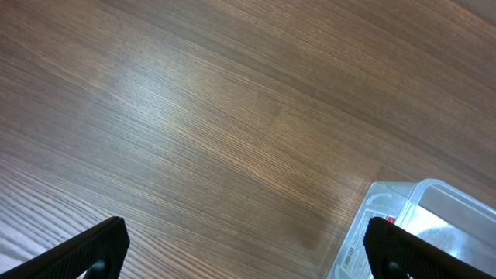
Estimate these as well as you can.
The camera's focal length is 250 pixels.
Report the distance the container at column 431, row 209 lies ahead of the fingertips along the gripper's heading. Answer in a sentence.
The container at column 431, row 209 lies ahead of the gripper tips, along the gripper axis, by 205 mm.
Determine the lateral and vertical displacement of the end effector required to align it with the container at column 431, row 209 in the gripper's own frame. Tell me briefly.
You'd move 260 mm right and 172 mm down.
